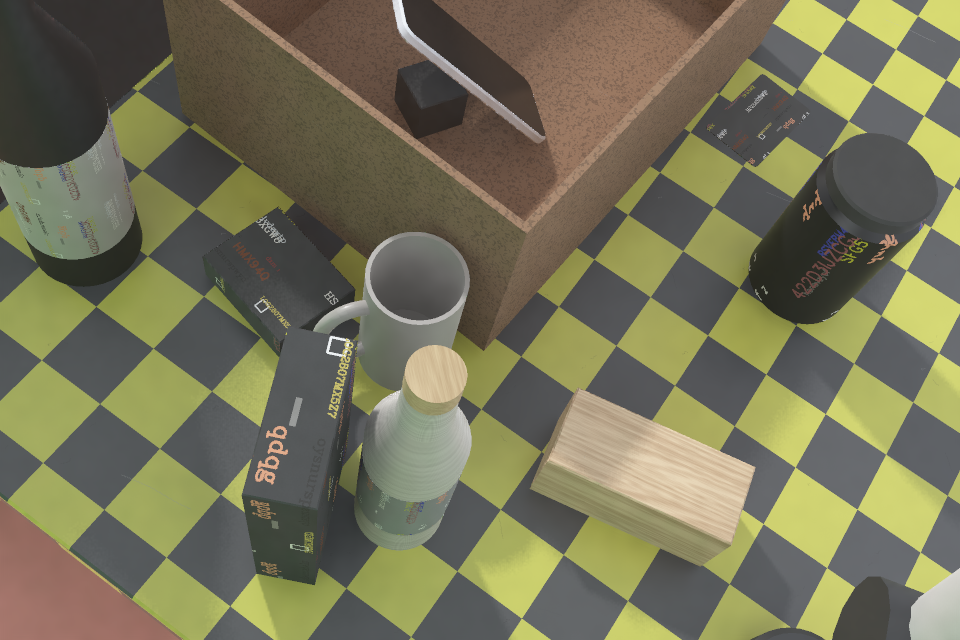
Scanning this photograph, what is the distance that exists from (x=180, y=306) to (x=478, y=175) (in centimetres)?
24.8

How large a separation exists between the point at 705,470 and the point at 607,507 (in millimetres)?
68

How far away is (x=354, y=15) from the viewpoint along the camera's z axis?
88.6 cm

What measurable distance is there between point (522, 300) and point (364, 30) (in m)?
0.281

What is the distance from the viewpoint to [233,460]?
71.2 cm

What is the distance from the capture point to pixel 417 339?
0.672 meters

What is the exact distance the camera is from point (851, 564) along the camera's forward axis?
74.4cm

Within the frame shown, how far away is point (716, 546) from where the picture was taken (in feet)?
2.246

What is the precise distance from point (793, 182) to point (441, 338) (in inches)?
14.48

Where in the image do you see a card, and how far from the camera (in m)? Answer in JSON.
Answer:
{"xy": [758, 120], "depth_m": 0.903}

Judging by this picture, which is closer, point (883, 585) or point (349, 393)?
point (883, 585)

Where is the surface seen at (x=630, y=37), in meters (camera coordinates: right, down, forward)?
(0.130, -0.244, 0.920)

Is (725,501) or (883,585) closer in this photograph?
(883,585)

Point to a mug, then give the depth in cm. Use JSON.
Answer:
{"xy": [408, 291], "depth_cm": 74.9}

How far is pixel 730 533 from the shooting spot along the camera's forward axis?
0.675 metres

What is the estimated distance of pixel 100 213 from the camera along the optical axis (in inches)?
26.88

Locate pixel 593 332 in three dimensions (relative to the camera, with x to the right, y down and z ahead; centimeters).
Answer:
(8.4, 0.9, 79.4)

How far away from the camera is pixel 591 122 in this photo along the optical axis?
2.867ft

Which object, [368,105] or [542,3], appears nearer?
[368,105]
